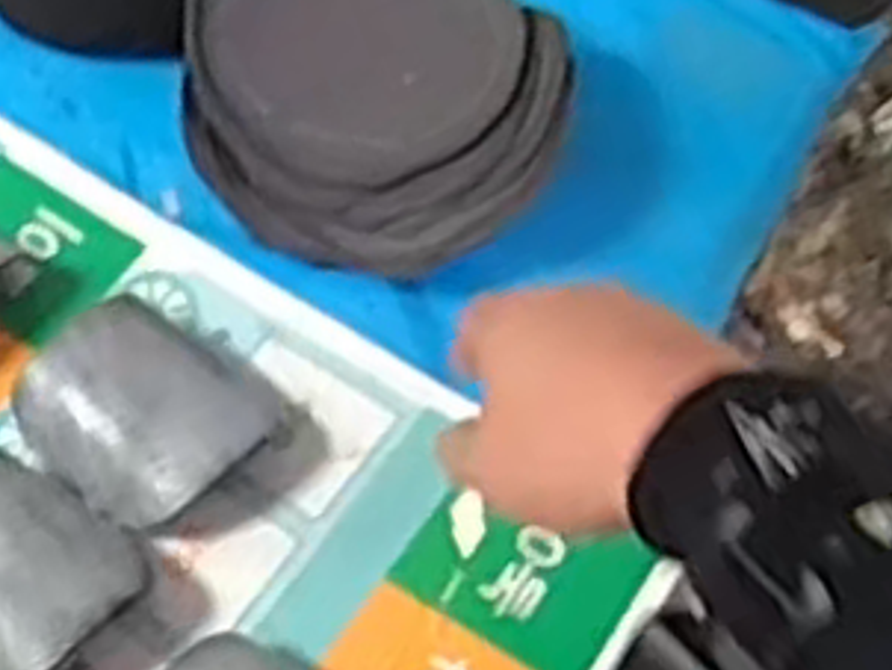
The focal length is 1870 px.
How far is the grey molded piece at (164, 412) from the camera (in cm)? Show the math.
Edges: (49, 337), (220, 479)
Real size ≈ 9.0 cm
Apparent size = √((220 − 49)² + (479 − 337)²) = 222 px
Depth = focal length × real size ÷ apparent size = 1870 × 9.0 ÷ 222 = 75.8 cm
